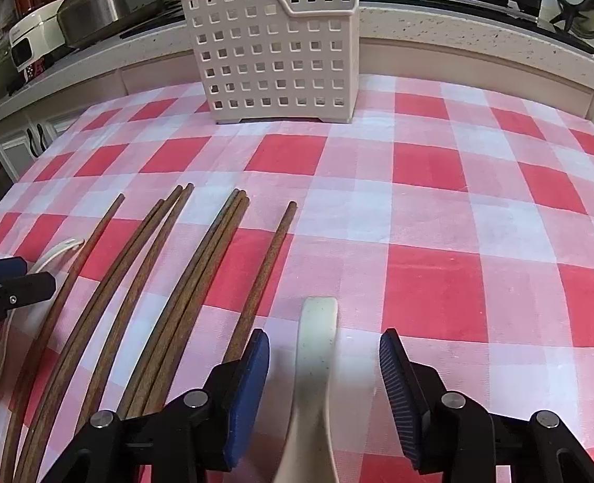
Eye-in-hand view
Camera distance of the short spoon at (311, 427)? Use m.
0.108 metres
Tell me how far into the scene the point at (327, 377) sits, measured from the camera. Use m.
0.122 metres
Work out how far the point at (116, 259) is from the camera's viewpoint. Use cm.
20.0 centimetres
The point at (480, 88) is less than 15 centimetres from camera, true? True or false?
false
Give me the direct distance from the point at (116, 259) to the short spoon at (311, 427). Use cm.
17.1 centimetres
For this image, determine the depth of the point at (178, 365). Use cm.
14.7 centimetres
